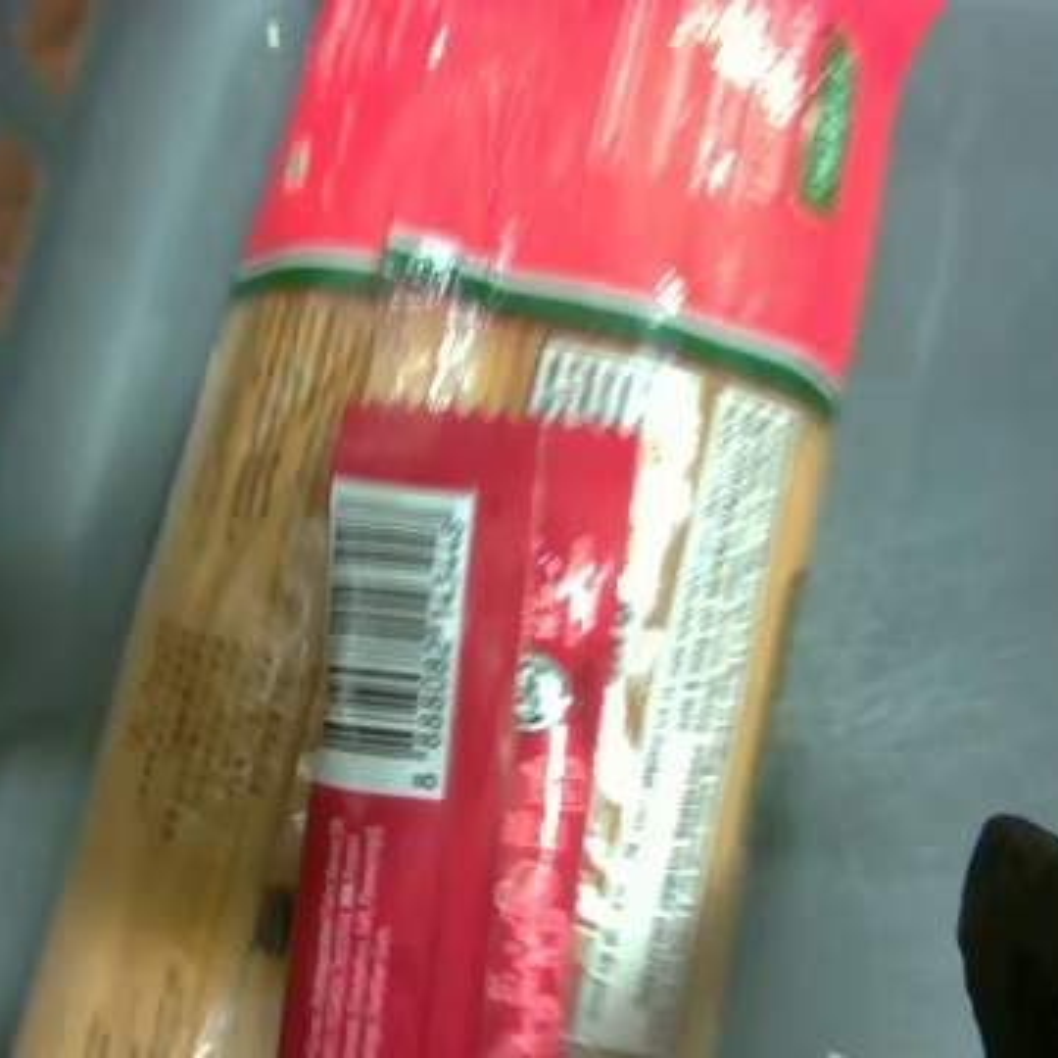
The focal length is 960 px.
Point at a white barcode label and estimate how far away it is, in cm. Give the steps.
Position in the image: (398, 527)
Edges: (383, 796), (404, 488)
Apparent size = √((404 - 383)² + (796 - 488)²) = 309 px
Physical size ≈ 3.3 cm
Depth = focal length × physical size / apparent size = 960 × 3.3 / 309 = 10.3 cm
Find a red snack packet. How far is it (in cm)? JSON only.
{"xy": [589, 459], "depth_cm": 10.6}
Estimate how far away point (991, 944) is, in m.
0.080
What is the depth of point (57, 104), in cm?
13.6
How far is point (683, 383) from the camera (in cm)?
10.9
